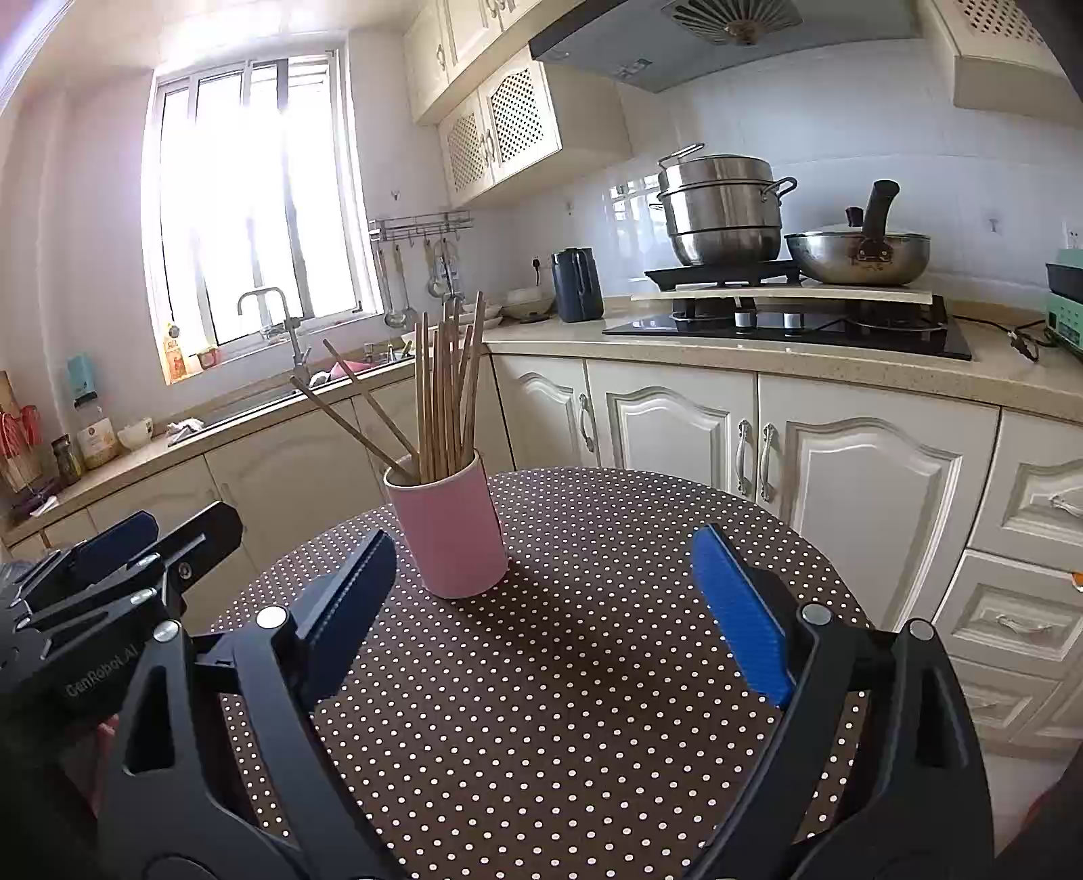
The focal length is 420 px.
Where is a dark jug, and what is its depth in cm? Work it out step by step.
Position in the image: (577, 286)
Endpoints: (554, 288), (598, 281)
Size in pixels = sqrt((598 - 554)**2 + (288 - 281)**2) = 45 px
Actual size ~ 13.9 cm
Distance = focal length * actual size / size in pixels = 420 * 13.9 / 45 = 129.7 cm
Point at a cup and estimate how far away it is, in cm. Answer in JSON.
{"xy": [449, 520], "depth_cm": 30.8}
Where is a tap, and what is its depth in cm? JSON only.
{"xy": [291, 325], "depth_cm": 123.8}
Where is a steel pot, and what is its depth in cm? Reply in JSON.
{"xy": [719, 203], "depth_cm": 74.0}
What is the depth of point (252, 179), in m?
1.203
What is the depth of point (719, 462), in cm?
72.7
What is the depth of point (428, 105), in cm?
132.7
